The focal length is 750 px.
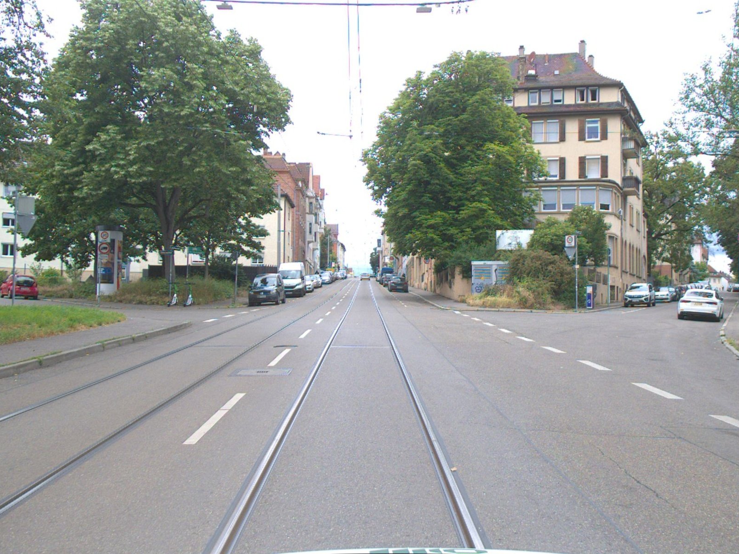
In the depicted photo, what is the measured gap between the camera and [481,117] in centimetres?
5228

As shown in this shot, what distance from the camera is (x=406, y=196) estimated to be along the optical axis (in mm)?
51614

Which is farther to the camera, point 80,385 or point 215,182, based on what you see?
point 215,182

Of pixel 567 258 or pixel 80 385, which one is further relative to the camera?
pixel 567 258

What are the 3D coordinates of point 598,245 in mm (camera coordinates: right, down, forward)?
(15269, -1993, 49282)

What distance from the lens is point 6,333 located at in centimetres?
1563

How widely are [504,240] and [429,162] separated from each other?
8.93 metres

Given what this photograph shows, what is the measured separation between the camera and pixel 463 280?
48661mm

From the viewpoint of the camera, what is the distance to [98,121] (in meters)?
38.3

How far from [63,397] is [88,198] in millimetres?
31853

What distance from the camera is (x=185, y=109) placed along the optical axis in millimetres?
34641

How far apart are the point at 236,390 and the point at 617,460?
541 cm

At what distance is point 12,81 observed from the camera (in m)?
15.3

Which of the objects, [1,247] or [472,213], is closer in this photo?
[472,213]

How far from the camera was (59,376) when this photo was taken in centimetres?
1155

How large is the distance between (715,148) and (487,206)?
1530cm

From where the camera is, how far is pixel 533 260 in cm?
4327

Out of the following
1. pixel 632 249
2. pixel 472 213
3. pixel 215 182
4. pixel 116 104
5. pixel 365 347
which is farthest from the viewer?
pixel 632 249

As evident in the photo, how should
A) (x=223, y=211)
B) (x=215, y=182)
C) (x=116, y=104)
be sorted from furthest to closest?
1. (x=223, y=211)
2. (x=215, y=182)
3. (x=116, y=104)

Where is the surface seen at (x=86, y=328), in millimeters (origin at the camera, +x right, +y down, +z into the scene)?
(-7426, 1273, 19822)

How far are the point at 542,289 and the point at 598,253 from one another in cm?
1227

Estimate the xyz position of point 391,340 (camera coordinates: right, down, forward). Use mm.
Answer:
(546, 1509, 18509)

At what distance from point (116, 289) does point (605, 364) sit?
35776mm
